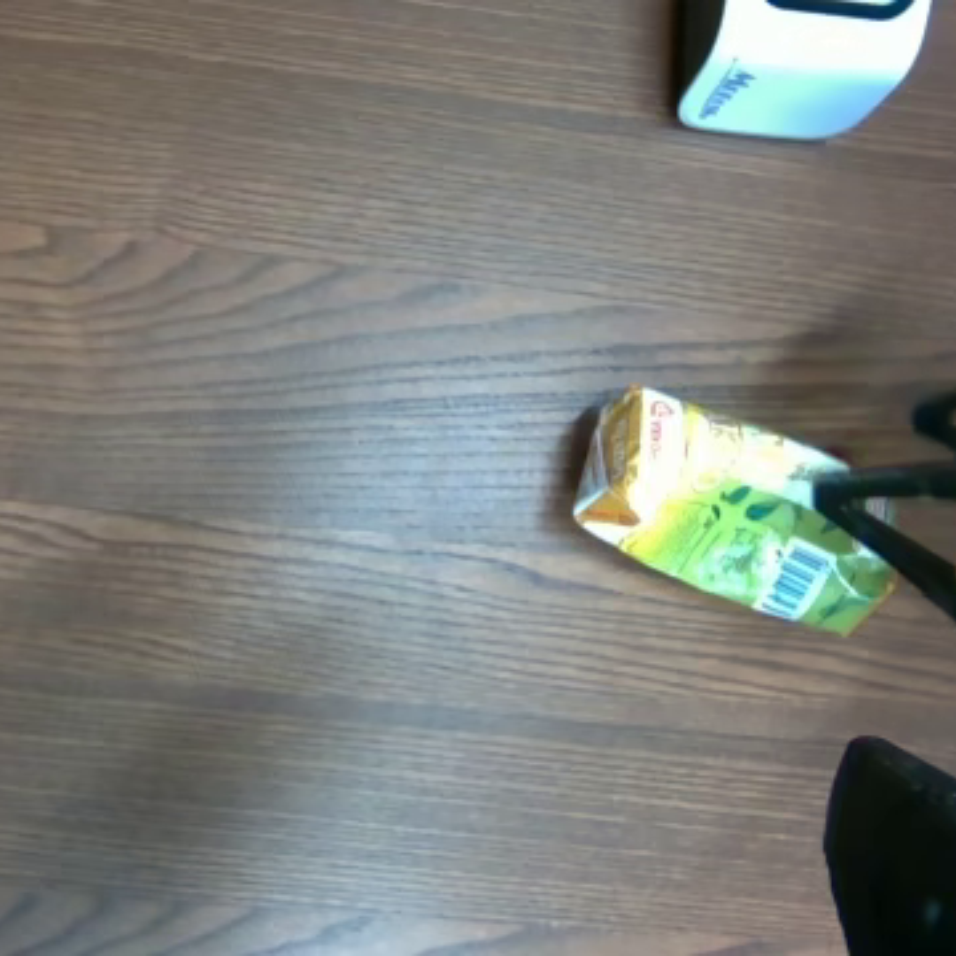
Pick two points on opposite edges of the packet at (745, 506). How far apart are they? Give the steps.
Real size ≈ 7.0 cm
Edge pixels: (713, 594), (772, 435)
Apparent size = sqrt((772 - 713)^2 + (594 - 435)^2) = 170 px
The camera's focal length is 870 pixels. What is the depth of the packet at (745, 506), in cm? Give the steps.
Distance from the camera = focal length * real size / apparent size = 870 * 7.0 / 170 = 35.8 cm
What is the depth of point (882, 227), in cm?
42.1
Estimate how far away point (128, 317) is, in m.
0.382
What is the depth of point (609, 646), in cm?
39.0
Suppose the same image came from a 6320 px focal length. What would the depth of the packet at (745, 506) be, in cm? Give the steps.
Distance from the camera = focal length * real size / apparent size = 6320 * 7.0 / 170 = 260.2 cm
